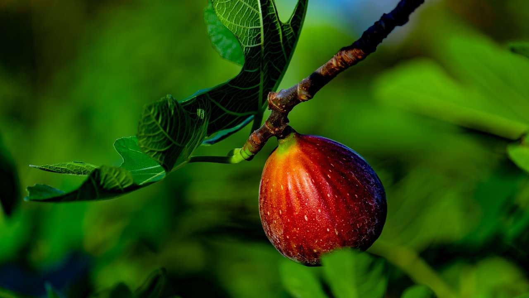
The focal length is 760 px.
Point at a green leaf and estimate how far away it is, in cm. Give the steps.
Location: (107, 177)
Edge pixels: (25, 199), (156, 162)
Span in the image = √((156 - 25)² + (199 - 162)²) = 136 px
True span ≈ 4.6 cm
Distance = focal length · true span / span in the image = 760 · 4.6 / 136 = 25.7 cm
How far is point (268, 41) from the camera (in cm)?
29.0
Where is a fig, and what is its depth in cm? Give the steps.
Location: (319, 199)
Edge pixels: (264, 165), (377, 236)
Span in the image = √((377 - 264)² + (236 - 165)²) = 133 px
True span ≈ 4.9 cm
Distance = focal length · true span / span in the image = 760 · 4.9 / 133 = 28.0 cm
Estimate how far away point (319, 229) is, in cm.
26.9
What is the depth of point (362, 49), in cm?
25.1
